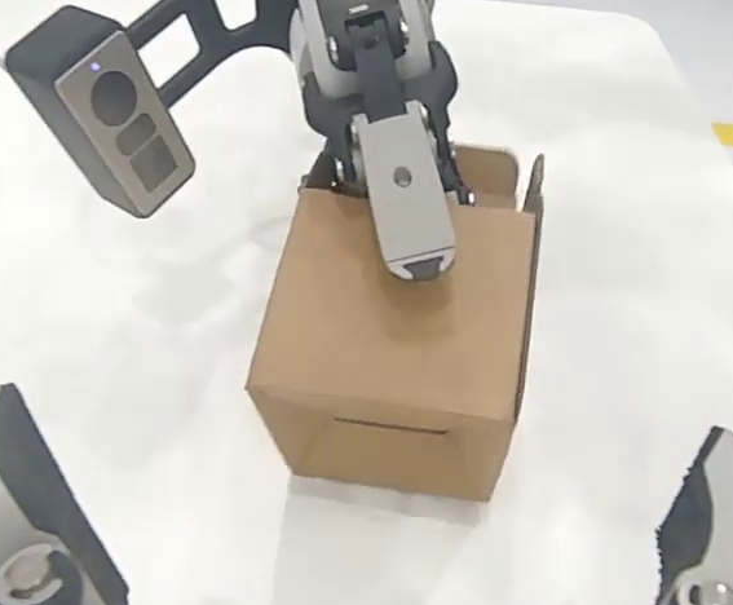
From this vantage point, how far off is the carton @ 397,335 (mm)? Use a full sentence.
The distance between the lens and the carton @ 397,335 is 193 mm.
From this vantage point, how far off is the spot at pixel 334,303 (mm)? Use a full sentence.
The distance between the lens and the spot at pixel 334,303 is 201 mm.
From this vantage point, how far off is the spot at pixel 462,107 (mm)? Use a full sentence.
The distance between the lens and the spot at pixel 462,107 is 457 mm.
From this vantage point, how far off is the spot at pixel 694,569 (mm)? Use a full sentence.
The distance between the lens and the spot at pixel 694,569 is 84 mm.
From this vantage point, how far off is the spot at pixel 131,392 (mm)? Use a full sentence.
The distance between the lens and the spot at pixel 131,392 is 275 mm.
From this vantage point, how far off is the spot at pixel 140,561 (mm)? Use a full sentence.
The distance between the lens and the spot at pixel 140,561 is 219 mm.
